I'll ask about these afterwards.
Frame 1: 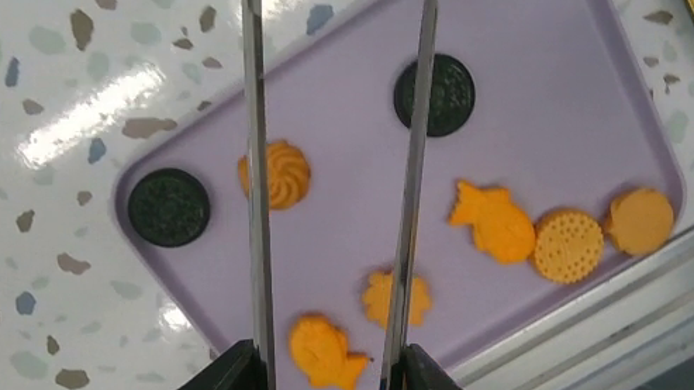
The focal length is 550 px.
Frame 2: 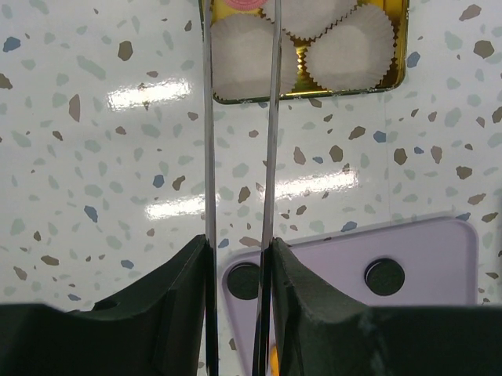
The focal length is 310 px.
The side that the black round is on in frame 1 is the left.
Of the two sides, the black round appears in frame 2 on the right.
